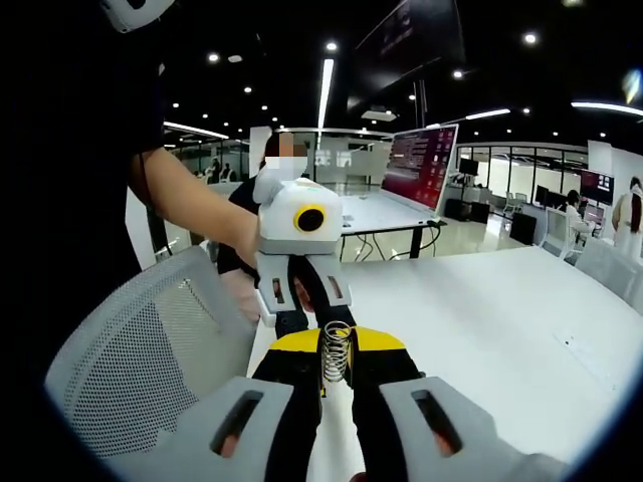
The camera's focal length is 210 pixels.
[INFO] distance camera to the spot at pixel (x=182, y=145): 473 cm
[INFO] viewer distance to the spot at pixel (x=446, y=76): 256 cm
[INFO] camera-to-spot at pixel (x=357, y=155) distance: 546 cm
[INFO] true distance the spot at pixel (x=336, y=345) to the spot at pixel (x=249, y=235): 17 cm
